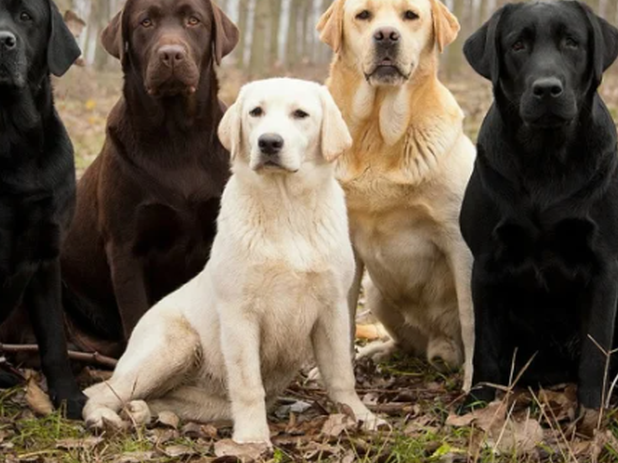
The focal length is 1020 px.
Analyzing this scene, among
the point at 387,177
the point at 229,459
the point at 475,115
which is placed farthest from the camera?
the point at 475,115

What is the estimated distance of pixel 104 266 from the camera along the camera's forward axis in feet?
15.6

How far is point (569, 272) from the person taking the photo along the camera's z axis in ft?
12.4

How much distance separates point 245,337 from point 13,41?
4.43 feet

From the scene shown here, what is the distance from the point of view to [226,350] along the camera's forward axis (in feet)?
12.2

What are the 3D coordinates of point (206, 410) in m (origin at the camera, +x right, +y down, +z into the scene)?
(-0.40, 0.69, 3.96)

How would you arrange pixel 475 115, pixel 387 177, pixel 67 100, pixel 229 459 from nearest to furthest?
1. pixel 229 459
2. pixel 387 177
3. pixel 475 115
4. pixel 67 100

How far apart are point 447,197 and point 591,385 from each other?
1005 mm

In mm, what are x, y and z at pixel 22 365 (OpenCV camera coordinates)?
(-1362, 636, 4826)

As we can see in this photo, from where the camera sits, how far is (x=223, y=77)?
2144 centimetres

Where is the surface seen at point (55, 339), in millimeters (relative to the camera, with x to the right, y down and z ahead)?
(-1008, 430, 4049)

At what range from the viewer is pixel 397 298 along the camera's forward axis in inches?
182

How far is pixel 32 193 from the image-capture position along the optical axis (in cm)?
378

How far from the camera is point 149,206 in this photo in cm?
437

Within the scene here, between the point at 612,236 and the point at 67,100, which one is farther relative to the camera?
the point at 67,100

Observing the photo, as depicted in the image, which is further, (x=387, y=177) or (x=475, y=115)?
(x=475, y=115)

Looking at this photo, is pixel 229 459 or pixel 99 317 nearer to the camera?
pixel 229 459

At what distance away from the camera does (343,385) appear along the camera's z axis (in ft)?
12.5

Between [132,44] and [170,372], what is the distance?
148 cm

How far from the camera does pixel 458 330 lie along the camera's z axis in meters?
4.56

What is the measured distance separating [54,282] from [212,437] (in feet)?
3.01

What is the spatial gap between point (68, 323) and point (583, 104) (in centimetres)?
268

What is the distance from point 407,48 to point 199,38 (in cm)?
90
